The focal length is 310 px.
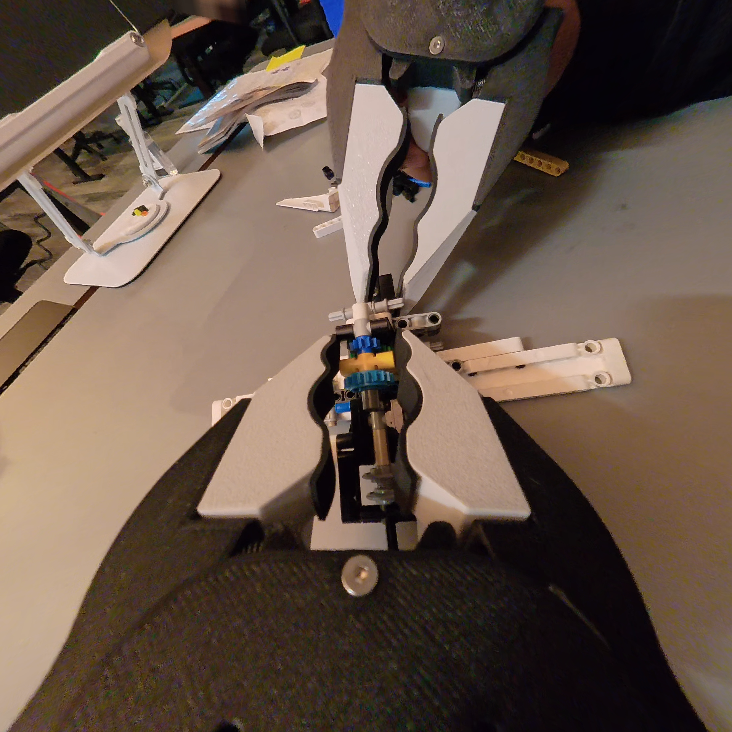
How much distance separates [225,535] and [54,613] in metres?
0.230

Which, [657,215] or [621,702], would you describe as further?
[657,215]

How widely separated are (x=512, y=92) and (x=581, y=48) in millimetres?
158

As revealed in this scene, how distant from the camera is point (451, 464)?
7.4 centimetres

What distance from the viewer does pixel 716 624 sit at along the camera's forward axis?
0.345 feet

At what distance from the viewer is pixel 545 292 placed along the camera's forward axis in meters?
0.189

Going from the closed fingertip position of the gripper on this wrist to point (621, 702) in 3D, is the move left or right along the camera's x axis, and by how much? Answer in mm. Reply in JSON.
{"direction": "right", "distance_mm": 32}

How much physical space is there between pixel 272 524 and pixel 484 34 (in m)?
0.185

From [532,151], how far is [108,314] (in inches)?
17.38

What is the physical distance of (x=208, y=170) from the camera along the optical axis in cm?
45.2

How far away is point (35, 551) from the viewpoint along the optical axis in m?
0.209

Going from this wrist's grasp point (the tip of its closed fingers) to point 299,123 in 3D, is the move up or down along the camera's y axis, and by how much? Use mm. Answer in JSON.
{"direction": "up", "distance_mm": 313}

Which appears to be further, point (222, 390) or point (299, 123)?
point (299, 123)

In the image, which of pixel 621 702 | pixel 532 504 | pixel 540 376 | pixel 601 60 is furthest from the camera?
pixel 601 60

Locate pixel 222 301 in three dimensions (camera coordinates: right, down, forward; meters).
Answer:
(-0.134, -0.060, 0.287)

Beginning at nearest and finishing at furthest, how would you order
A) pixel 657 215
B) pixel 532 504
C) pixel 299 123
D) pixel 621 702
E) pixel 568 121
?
pixel 621 702 < pixel 532 504 < pixel 657 215 < pixel 568 121 < pixel 299 123

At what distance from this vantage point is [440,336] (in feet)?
0.641

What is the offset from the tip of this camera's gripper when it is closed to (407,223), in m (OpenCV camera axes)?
(0.036, -0.107, 0.109)

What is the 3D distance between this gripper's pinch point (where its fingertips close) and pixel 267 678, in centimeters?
12.6

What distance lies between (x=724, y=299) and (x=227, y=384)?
29.9 centimetres

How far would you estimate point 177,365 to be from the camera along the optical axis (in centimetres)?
26.1

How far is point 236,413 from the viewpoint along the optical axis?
88mm

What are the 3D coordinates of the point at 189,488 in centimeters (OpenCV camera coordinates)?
(-3.9, 2.7, 6.8)

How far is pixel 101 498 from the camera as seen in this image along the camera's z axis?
0.214 m

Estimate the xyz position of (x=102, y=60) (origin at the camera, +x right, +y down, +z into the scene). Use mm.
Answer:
(-246, -286, 287)

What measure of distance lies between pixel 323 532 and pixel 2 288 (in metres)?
2.189
